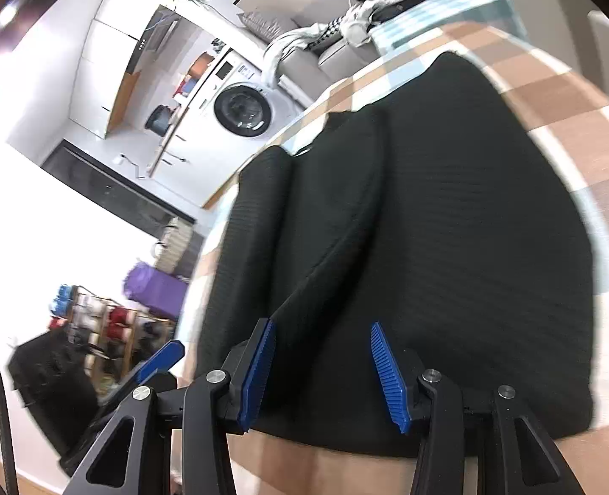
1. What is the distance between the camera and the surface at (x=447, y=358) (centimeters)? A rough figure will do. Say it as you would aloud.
Twelve centimetres.
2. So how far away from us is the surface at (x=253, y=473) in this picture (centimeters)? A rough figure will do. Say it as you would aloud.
Eighteen centimetres.
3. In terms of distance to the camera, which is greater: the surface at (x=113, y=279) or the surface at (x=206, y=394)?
The surface at (x=113, y=279).
